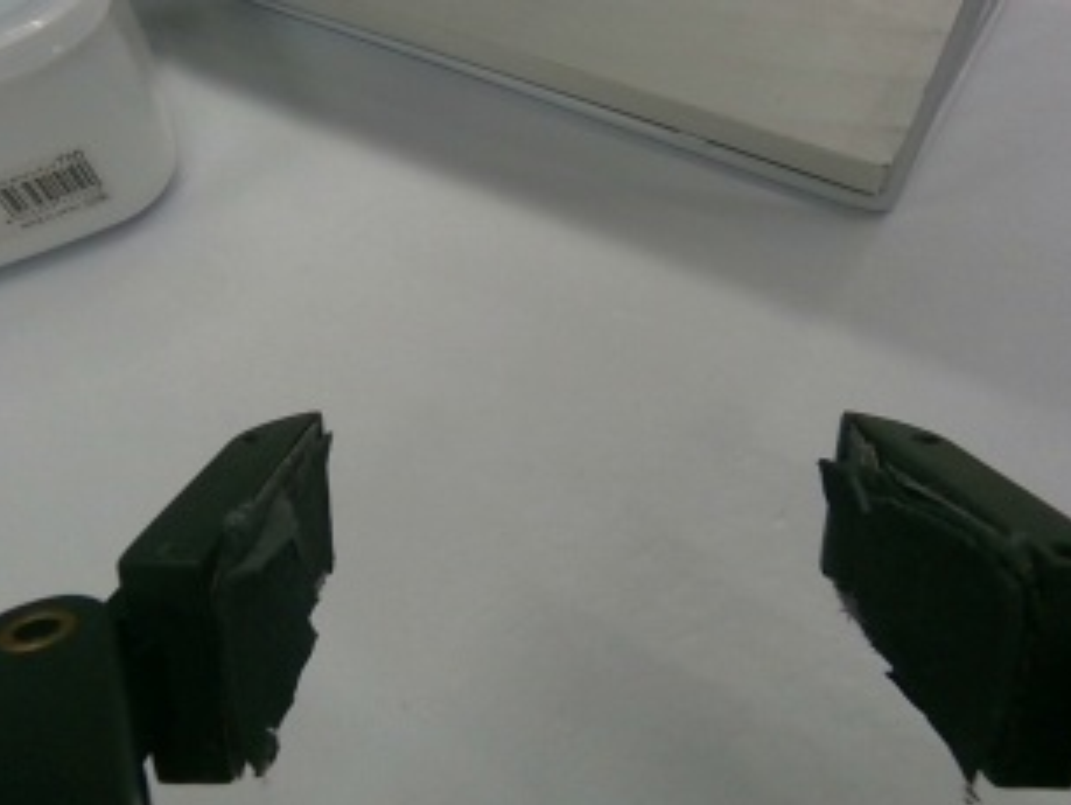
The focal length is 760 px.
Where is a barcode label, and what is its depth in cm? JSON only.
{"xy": [64, 183], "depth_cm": 21.1}
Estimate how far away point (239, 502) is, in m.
0.076
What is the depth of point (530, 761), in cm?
14.8
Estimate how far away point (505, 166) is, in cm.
23.6
